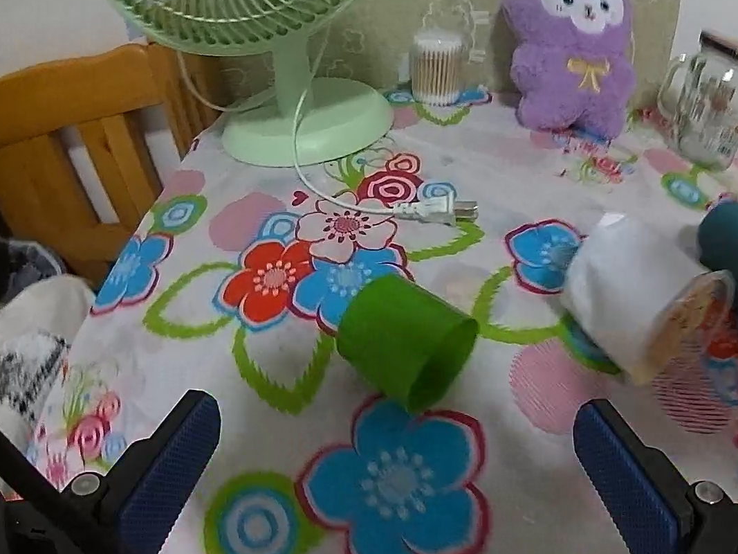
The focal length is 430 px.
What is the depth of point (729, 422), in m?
0.177
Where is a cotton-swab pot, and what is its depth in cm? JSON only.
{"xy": [436, 68], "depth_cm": 41.2}
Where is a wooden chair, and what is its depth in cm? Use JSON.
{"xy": [66, 137], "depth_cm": 48.5}
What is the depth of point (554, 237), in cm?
28.5
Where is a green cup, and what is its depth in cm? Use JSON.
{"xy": [406, 343], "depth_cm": 17.4}
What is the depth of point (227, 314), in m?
0.244
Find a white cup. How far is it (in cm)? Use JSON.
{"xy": [640, 300], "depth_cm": 17.4}
